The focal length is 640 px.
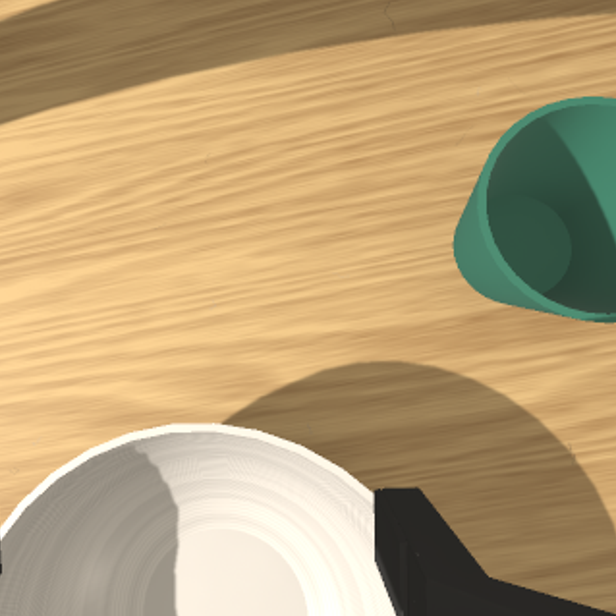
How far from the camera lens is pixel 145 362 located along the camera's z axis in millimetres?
321

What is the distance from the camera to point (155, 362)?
32.1 centimetres

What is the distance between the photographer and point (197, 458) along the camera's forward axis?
0.29m

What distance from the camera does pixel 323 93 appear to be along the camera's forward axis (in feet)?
1.08

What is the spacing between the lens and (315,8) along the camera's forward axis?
333 mm

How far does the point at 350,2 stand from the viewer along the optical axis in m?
0.33

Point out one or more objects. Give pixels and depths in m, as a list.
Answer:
- bowl (203,572): 0.311 m
- cup (591,213): 0.301 m

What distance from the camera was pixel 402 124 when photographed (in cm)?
33.0
